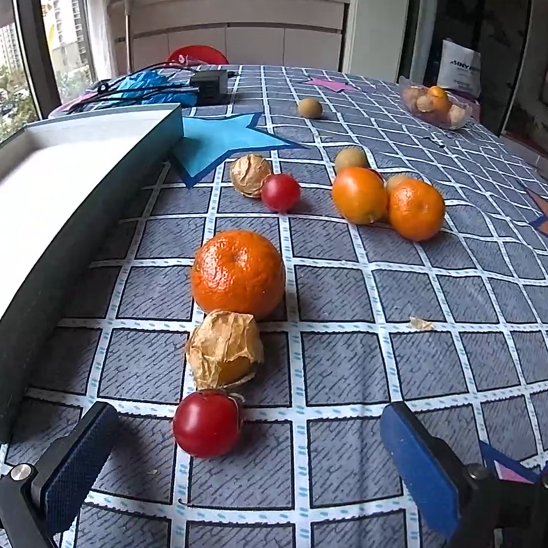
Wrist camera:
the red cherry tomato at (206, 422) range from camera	9 centimeters
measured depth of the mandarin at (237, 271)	11 centimeters
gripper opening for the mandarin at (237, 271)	4 centimeters
